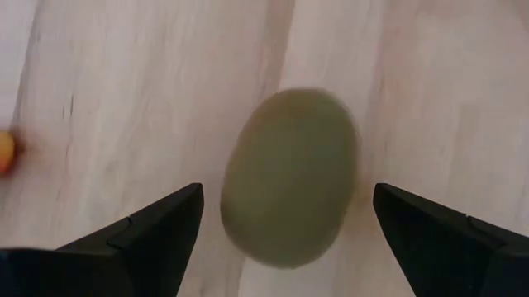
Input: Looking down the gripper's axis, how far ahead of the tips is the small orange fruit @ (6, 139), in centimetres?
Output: approx. 2.7 centimetres
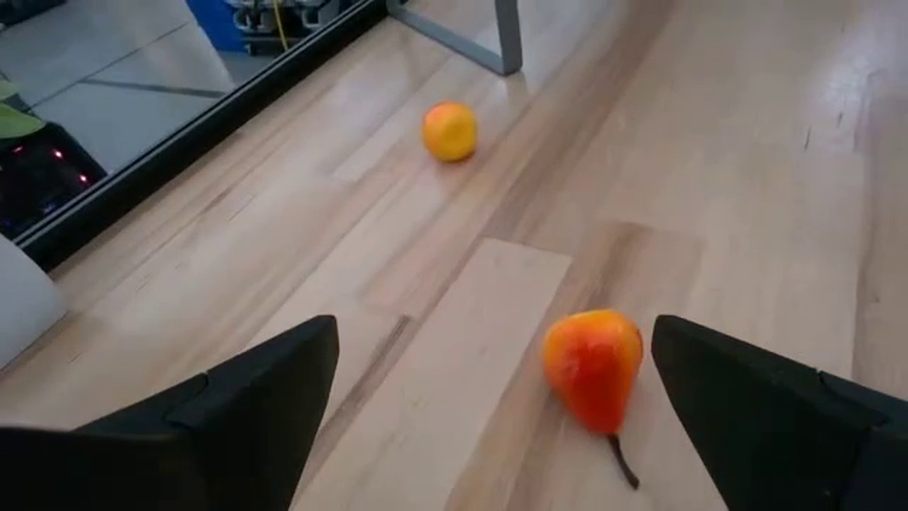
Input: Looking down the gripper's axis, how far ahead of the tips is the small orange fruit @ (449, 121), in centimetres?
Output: approx. 15.1 centimetres
